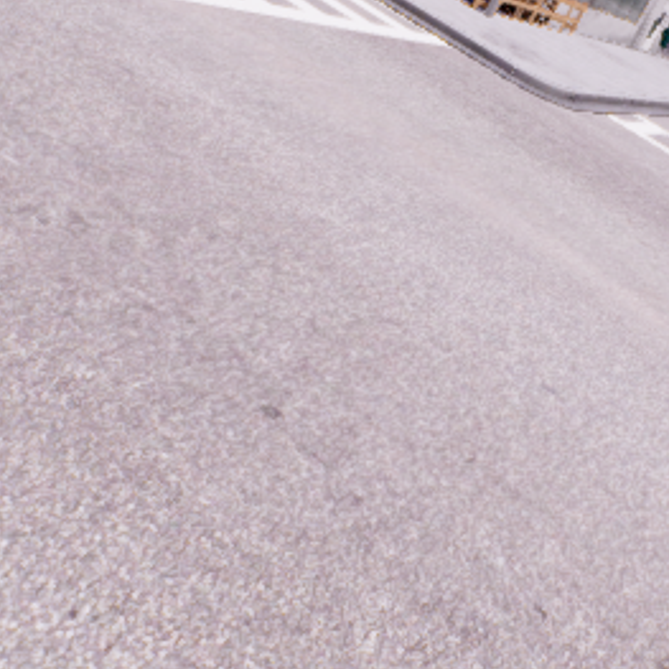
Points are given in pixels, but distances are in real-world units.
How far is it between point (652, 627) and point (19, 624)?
125 inches

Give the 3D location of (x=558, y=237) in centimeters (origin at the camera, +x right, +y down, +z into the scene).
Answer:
(269, -116, 934)

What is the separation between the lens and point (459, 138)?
36.6 feet

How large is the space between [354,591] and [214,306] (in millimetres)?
2241

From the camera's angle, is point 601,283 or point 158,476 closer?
point 158,476

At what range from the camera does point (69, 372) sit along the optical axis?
4610 mm

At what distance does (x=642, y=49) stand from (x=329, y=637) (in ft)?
130

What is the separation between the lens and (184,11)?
429 inches

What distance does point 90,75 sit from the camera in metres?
7.94

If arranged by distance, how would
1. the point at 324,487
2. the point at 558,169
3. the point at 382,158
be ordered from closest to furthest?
1. the point at 324,487
2. the point at 382,158
3. the point at 558,169

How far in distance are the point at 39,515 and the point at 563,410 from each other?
12.2 feet

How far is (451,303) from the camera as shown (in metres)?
6.87

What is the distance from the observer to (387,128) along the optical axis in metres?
10.2

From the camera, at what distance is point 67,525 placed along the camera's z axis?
3.85 metres

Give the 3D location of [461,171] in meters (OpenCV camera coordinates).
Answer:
(1.62, -2.06, 9.96)

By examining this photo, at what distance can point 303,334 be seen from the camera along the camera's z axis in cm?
568

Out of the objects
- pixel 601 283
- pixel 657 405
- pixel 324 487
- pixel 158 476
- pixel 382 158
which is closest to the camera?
pixel 158 476

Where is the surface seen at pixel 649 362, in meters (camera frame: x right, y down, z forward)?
(3.02, 0.27, 7.42)

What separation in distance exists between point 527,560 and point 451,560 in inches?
20.0

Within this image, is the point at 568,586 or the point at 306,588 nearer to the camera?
the point at 306,588

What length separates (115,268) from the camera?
5.53 m

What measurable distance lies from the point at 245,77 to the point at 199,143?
7.96ft

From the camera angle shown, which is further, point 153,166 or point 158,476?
point 153,166
